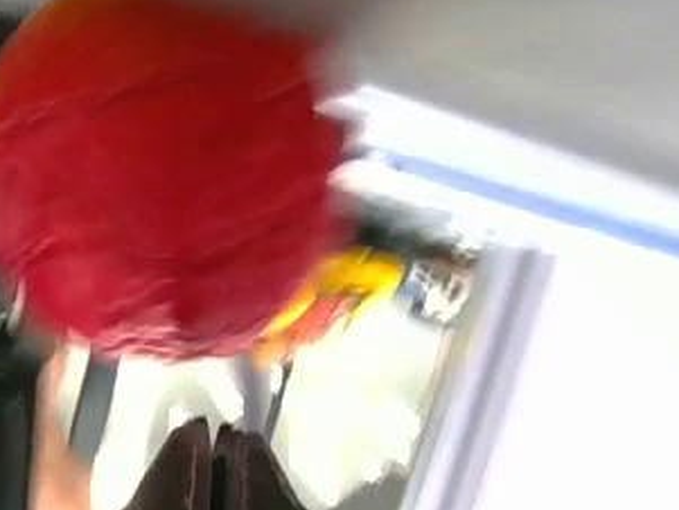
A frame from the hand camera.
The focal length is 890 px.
Q: Does the camera see the spot at pixel (172,463) at a greater distance than the spot at pixel (307,71)? Write 1 for yes and 0 for no.
A: 0
Q: I wonder if the spot at pixel (522,499) is further away from the camera than the spot at pixel (389,55). Write 1 for yes and 0 for no.
A: 1
Q: what is distance of the spot at pixel (150,44) to the camera
Answer in a sentence.
A: The spot at pixel (150,44) sits about 129 mm away.
Q: Tell me the distance between the spot at pixel (172,463) and the spot at pixel (556,400). Tell me briefly.
A: Approximately 407 mm.
Q: Give me the range from the camera to the spot at pixel (556,400). Answer in a sentence.
A: The depth is 492 mm.
Q: How far from the camera would you say the spot at pixel (490,91) is? Answer in a sentence.
A: The depth is 147 mm.
